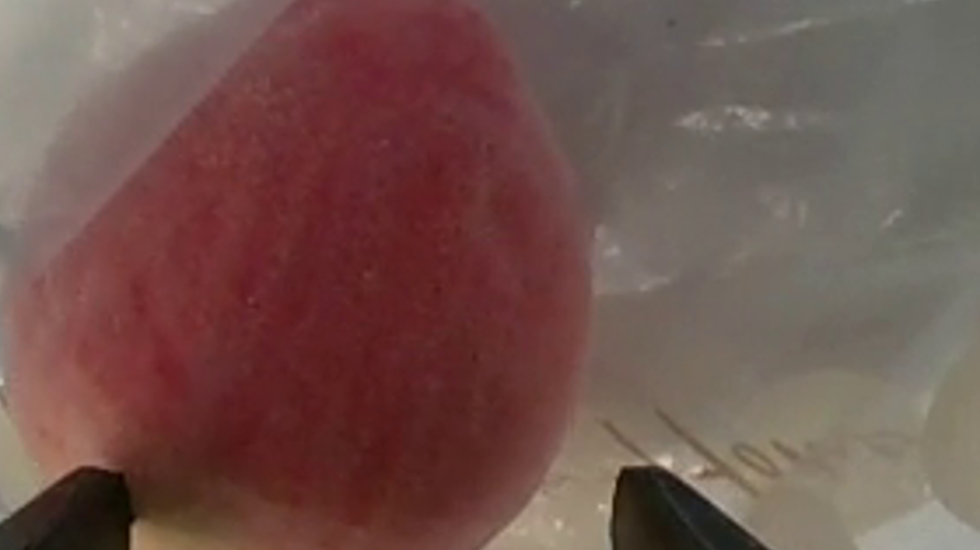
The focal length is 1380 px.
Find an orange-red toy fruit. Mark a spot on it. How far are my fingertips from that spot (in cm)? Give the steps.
Where the fingertips would meet: pixel (367, 492), depth ≈ 14.9 cm
Orange-red toy fruit: pixel (313, 327), depth ≈ 14.1 cm
Ahead = object depth - fingertip depth = 14.1 - 14.9 = -0.8 cm
Right of the fingertips ≈ -0.5 cm
Down from the fingertips ≈ -1.8 cm
Distance = √(ahead² + right² + down²) = √((-0.8)² + (-0.5)² + (-1.8)²) = 2.0 cm
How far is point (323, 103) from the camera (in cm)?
14.7
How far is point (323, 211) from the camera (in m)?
0.14
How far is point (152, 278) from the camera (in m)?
0.15
